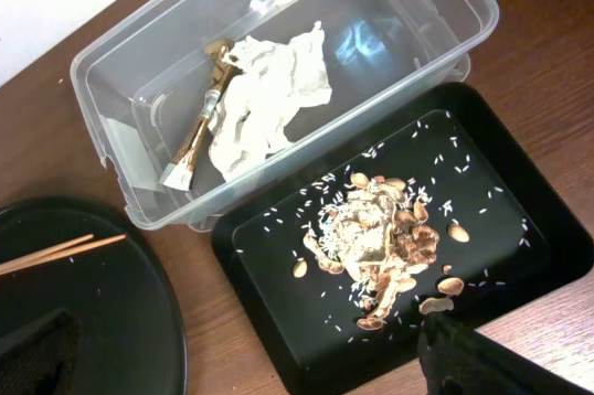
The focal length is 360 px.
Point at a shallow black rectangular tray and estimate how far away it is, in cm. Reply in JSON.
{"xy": [328, 354], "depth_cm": 34.3}
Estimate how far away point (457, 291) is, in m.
0.318
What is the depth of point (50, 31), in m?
0.456
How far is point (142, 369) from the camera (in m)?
0.385
